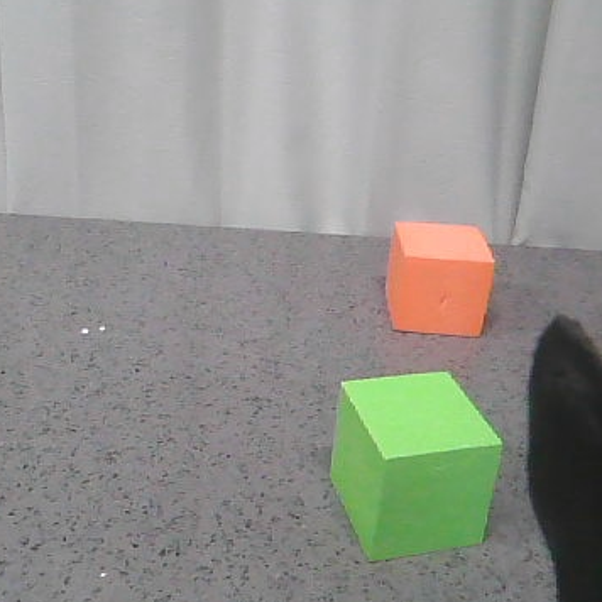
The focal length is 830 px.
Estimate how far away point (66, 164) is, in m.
0.705
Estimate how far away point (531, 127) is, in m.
0.695
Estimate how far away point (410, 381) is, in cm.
42.5
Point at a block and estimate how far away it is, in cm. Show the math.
Position in the image: (415, 465)
Endpoints: (407, 376), (427, 552)
Size in pixels = sqrt((427 - 407)^2 + (552 - 376)^2) = 177 px
Actual size: about 8.4 cm
Depth = focal length * actual size / size in pixels = 830 * 8.4 / 177 = 39.4 cm
